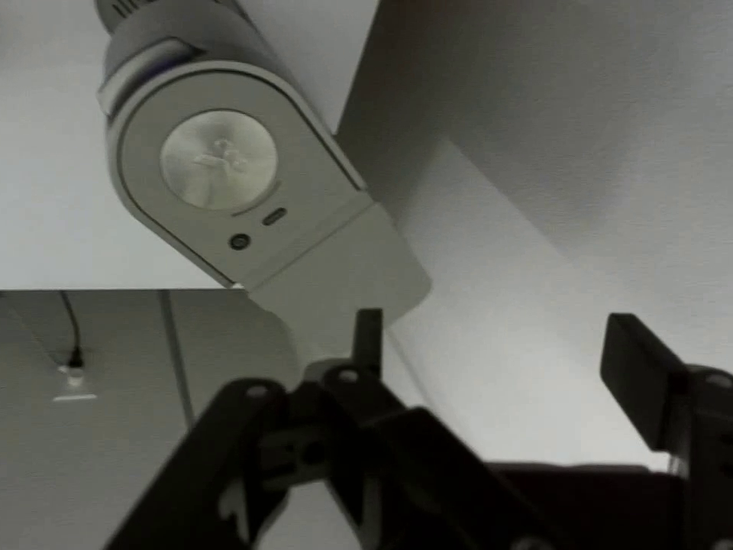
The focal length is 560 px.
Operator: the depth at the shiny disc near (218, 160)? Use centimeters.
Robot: 31.0
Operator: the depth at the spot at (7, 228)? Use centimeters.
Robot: 61.1
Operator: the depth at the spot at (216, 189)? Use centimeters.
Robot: 32.0
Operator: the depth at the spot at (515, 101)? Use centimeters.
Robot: 69.2
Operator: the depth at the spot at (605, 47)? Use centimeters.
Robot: 57.3
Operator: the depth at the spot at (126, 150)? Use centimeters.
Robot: 29.4
